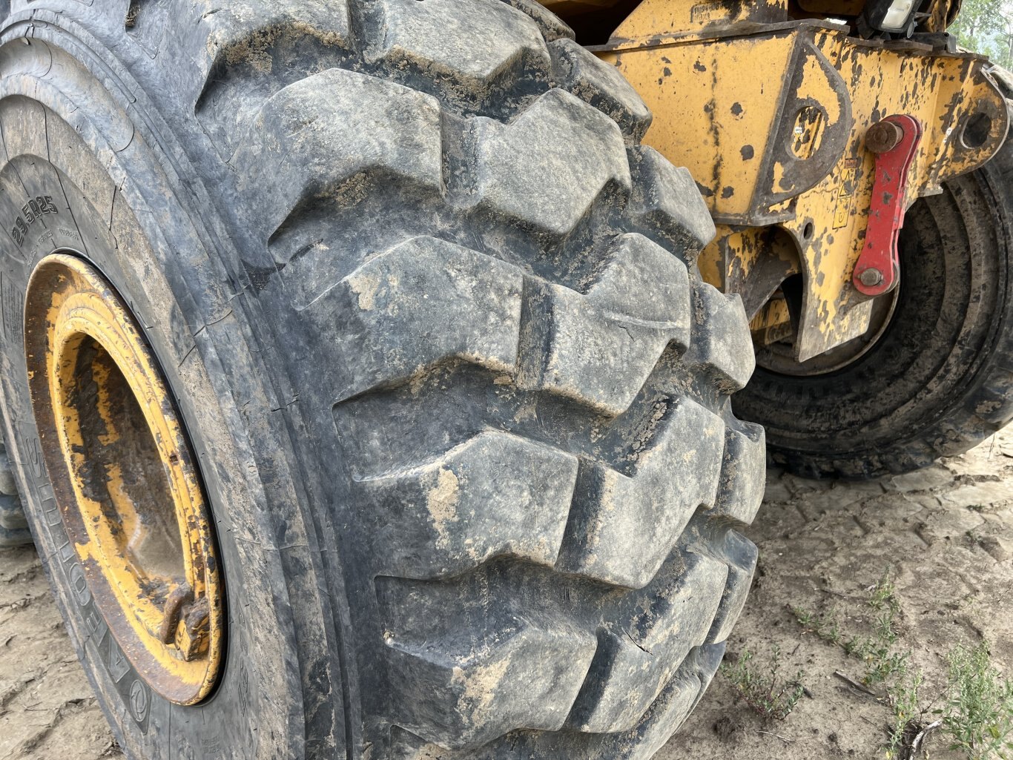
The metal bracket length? Roughly 0.31m.
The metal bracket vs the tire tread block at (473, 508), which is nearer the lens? The tire tread block.
